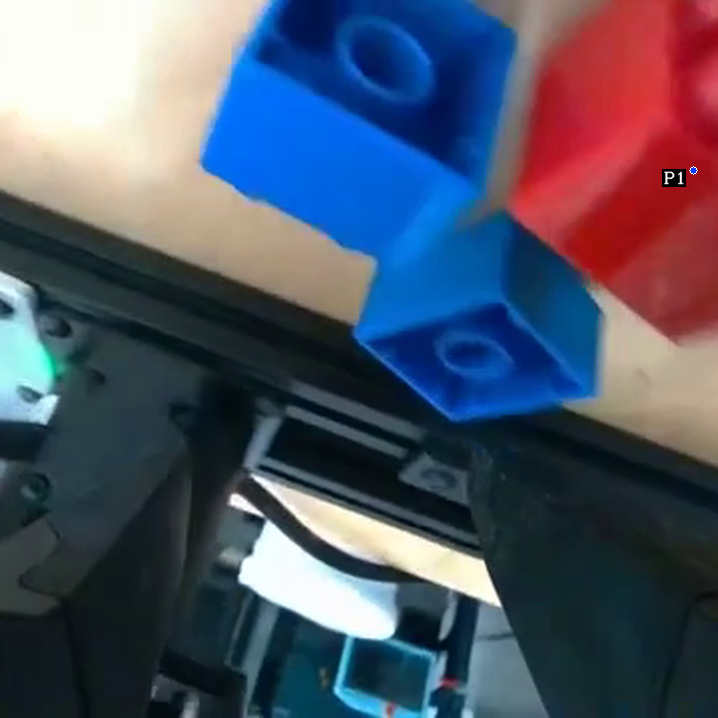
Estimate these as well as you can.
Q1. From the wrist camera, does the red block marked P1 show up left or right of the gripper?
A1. right

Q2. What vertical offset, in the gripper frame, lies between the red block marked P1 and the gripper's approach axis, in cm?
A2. 5.2 up

